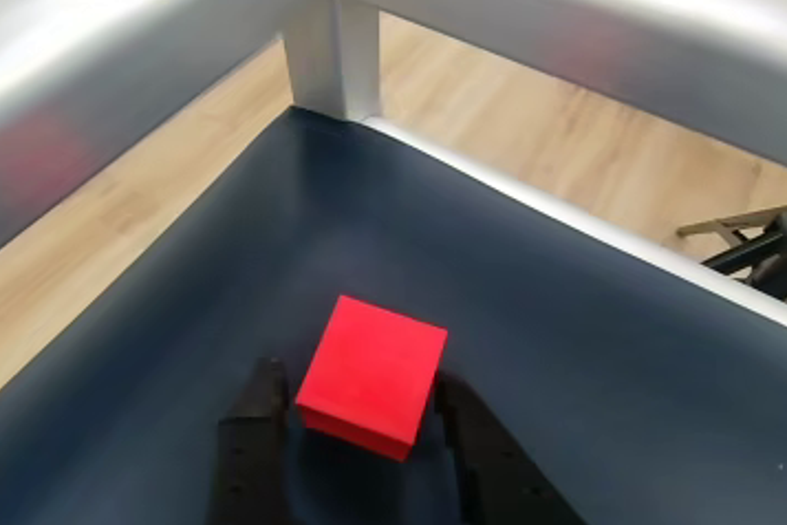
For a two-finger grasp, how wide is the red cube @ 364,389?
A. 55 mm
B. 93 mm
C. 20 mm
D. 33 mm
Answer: D
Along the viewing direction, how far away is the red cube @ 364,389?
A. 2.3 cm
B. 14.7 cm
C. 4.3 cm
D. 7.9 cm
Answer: B
